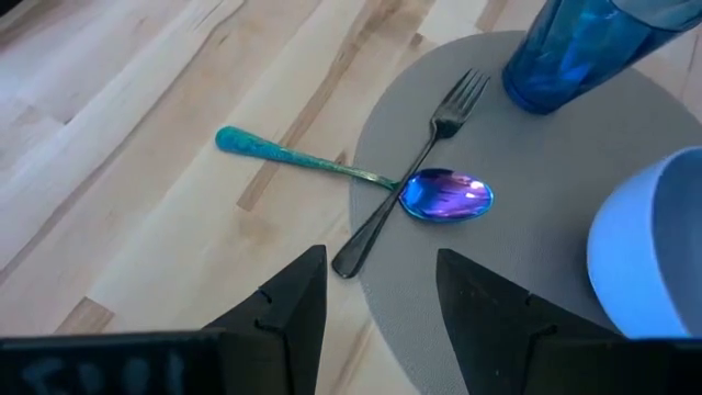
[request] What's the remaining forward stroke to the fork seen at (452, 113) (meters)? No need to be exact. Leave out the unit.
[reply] 0.21
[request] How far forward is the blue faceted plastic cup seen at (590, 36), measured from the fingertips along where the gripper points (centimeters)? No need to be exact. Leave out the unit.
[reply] 16
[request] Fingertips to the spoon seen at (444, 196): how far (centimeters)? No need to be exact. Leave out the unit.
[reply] 15
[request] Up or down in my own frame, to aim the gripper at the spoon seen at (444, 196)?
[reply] down
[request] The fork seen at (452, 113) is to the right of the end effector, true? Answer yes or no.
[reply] yes
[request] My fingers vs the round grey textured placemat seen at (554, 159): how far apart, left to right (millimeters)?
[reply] 163 right
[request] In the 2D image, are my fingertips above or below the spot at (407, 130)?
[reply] below
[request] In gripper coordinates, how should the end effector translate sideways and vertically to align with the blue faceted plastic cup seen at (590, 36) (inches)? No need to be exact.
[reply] 6 right, then 3 up
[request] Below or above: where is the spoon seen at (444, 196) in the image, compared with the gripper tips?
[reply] above
